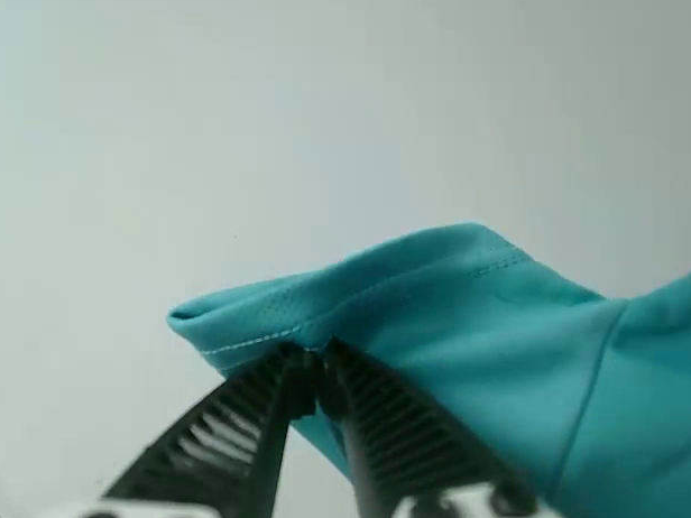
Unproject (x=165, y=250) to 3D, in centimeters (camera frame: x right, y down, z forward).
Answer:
(-11.7, -0.5, 33.0)

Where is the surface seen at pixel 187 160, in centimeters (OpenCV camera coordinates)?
(-10.5, -6.5, 33.7)

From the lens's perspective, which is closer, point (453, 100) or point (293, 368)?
point (293, 368)

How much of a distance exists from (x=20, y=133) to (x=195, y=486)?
0.360 metres

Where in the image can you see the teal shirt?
(459, 307)

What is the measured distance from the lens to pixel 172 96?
0.343 meters

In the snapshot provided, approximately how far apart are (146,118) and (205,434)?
301 millimetres

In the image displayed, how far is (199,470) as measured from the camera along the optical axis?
0.281ft

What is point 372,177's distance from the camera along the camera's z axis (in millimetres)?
321

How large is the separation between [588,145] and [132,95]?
11.71 inches

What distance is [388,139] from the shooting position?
0.324m

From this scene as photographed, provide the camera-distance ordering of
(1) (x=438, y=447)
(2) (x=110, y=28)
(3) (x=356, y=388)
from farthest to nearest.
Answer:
(2) (x=110, y=28)
(3) (x=356, y=388)
(1) (x=438, y=447)

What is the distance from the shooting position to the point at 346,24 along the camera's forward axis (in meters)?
0.336

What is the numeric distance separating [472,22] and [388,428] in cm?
30.4

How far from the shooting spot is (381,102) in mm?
327

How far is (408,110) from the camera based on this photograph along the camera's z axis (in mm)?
325

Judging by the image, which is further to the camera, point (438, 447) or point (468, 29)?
point (468, 29)

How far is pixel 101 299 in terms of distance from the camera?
0.331 meters
